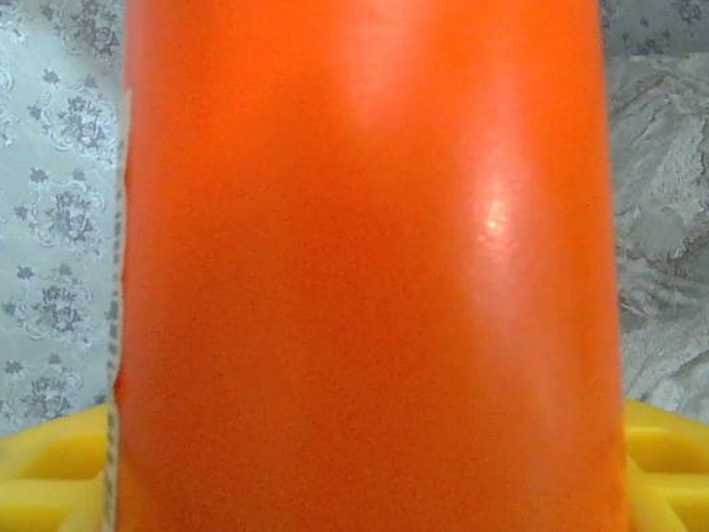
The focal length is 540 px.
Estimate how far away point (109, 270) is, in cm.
52.2
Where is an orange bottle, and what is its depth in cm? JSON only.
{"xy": [370, 336], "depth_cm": 4.6}
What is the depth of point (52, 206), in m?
0.484
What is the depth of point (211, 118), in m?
0.048
